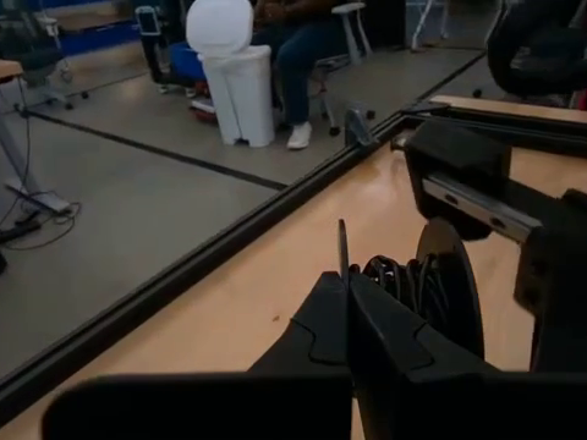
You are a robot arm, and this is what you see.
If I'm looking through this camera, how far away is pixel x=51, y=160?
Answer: around 9.5ft
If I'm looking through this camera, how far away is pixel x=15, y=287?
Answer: around 5.6ft
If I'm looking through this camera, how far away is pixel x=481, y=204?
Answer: around 0.5ft
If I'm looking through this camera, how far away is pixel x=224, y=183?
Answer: around 7.5ft
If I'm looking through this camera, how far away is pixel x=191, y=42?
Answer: around 7.9ft
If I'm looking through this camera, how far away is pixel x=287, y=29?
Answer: around 8.3ft
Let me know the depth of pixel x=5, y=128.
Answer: around 7.3ft
